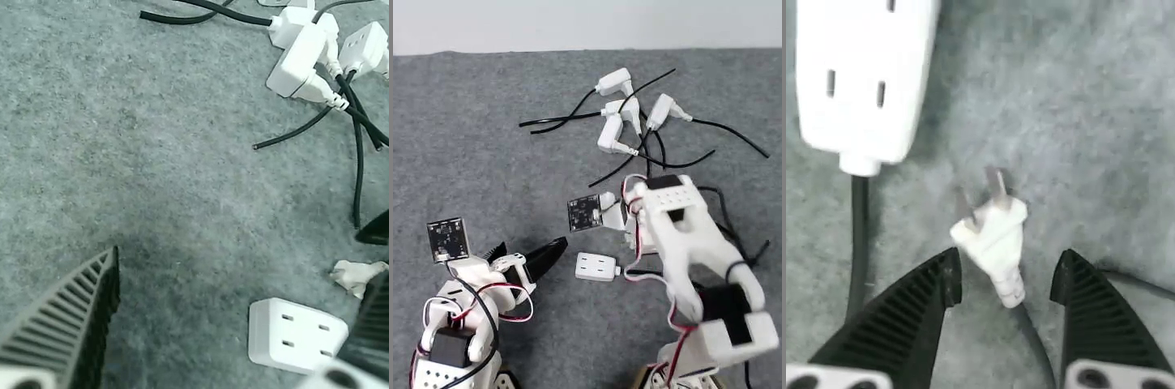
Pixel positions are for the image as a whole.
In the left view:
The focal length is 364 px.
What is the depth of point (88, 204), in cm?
18.5
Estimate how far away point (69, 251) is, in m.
0.172
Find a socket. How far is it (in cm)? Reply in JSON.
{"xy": [296, 334], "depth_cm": 17.4}
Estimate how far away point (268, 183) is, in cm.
23.7
